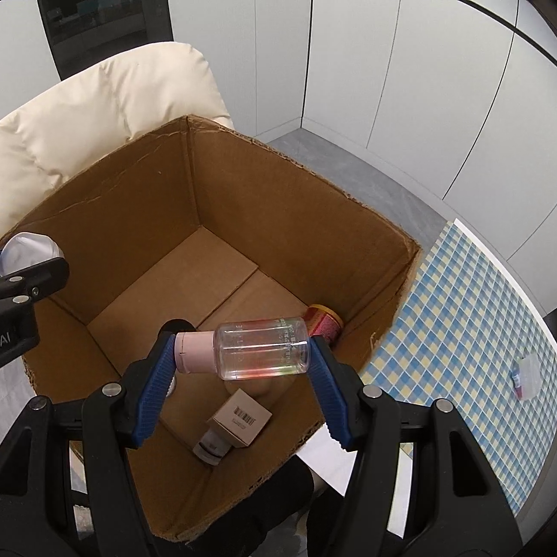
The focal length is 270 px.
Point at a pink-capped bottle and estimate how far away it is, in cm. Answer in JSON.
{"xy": [251, 350], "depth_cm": 10.8}
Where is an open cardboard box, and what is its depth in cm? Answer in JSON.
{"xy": [281, 206], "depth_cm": 27.6}
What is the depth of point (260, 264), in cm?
39.6
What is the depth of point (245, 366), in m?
0.107
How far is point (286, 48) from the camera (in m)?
0.865
